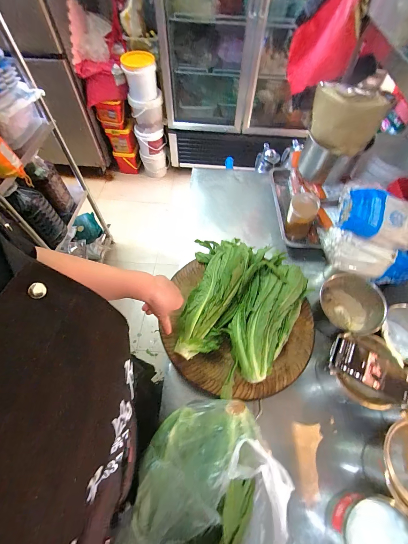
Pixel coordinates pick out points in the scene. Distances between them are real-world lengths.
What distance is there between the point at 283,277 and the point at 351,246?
171mm

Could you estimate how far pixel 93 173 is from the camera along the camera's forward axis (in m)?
2.133

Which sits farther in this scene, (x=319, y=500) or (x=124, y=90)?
(x=124, y=90)

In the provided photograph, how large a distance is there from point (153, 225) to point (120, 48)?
1.174 meters

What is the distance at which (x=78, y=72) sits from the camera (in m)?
1.459

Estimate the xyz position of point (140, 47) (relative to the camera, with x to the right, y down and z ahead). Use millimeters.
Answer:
(-401, -1419, 1515)

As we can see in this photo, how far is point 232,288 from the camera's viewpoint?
579mm

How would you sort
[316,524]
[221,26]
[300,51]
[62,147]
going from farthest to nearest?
[221,26]
[62,147]
[300,51]
[316,524]

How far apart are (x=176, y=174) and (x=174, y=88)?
2.025ft

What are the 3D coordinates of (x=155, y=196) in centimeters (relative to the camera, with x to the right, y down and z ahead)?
(-41.4, -64.6, 203.9)

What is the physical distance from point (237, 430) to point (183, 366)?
0.169 m

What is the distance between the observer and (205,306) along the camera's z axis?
55.4 cm

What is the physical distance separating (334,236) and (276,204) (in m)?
0.326

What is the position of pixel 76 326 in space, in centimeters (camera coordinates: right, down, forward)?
(-11.2, 4.8, 21.1)

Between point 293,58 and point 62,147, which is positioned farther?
point 62,147

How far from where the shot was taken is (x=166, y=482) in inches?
16.06

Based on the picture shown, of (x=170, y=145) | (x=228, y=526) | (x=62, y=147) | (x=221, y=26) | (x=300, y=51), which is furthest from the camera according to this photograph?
(x=170, y=145)

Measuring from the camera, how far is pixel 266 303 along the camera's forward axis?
0.560m

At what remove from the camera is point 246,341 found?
0.528 meters

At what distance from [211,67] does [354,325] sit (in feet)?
6.180

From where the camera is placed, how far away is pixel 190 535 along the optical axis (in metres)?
0.399

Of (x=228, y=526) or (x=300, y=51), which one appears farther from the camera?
(x=300, y=51)

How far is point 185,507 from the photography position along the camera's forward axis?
0.395 m
